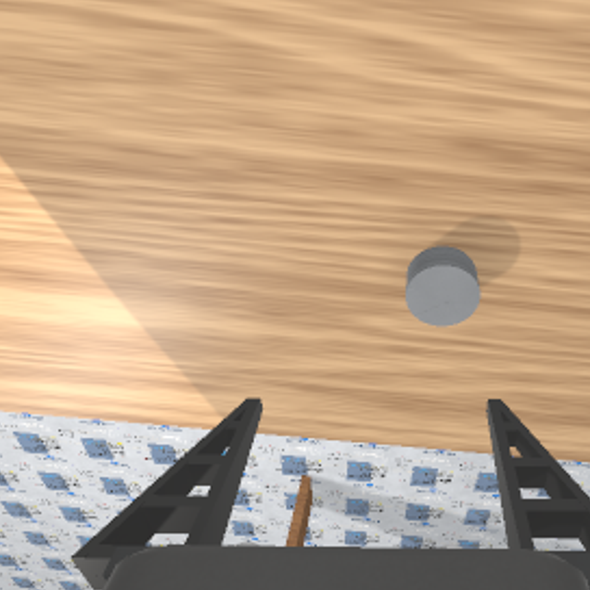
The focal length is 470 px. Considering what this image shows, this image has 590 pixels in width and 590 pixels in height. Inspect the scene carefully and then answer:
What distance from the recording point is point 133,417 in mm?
387

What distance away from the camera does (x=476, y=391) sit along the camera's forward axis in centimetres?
29.8

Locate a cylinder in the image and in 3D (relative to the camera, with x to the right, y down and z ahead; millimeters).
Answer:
(441, 287), at (80, -3, 235)

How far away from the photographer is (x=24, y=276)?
324mm

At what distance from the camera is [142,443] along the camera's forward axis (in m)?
1.65

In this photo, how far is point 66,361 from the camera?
1.192ft

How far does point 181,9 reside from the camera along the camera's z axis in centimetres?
21.3

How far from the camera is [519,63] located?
0.609ft
